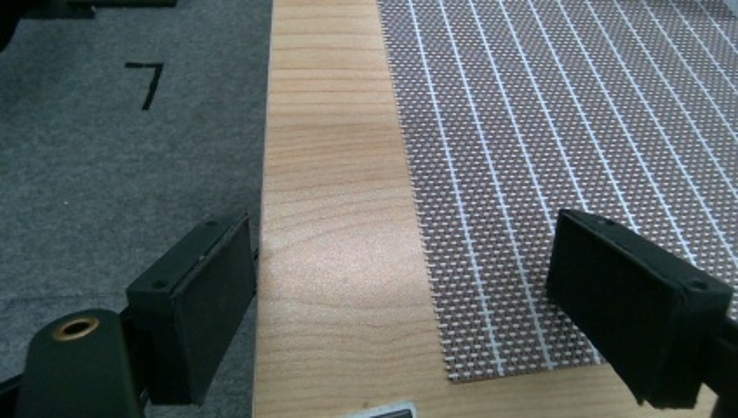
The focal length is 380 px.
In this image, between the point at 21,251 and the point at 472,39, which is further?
the point at 21,251

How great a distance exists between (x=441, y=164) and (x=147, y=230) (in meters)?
0.825

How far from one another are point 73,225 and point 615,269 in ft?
3.176

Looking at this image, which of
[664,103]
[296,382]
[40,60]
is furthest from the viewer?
[40,60]

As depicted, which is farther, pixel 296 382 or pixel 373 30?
pixel 373 30

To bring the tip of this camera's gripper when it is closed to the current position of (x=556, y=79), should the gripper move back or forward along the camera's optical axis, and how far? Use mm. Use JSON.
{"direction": "forward", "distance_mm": 23}

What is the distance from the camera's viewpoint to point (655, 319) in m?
0.061

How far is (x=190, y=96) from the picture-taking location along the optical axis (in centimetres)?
95.4

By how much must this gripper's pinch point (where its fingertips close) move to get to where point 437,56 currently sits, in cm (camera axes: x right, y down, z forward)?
(1.5, -6.3, 2.4)

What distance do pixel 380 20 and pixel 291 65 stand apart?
0.133 feet

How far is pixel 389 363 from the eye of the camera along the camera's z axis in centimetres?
9.2

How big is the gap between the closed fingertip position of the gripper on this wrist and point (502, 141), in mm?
45

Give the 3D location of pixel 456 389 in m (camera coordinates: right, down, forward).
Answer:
(0.021, 0.043, 0.090)

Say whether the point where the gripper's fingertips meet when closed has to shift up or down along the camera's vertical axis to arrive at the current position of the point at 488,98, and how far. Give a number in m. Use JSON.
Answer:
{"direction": "up", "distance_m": 0.046}

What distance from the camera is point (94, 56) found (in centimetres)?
99.9

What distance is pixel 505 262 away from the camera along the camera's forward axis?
104mm

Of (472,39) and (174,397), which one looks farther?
(472,39)

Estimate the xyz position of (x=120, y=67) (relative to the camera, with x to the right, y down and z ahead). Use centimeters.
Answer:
(-65.5, -37.5, 98.8)

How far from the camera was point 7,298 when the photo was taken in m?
0.706

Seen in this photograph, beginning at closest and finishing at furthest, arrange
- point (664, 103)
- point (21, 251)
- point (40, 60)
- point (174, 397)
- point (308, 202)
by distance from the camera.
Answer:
point (174, 397), point (308, 202), point (664, 103), point (21, 251), point (40, 60)

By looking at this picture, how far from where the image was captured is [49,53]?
3.255 feet

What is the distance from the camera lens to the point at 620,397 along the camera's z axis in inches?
3.51

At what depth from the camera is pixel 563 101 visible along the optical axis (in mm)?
131

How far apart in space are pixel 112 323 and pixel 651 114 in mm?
166

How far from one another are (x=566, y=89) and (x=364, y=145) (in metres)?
0.077

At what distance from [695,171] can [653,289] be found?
8.7 cm

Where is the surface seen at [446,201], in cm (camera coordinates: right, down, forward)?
(2.3, -0.2, 11.1)
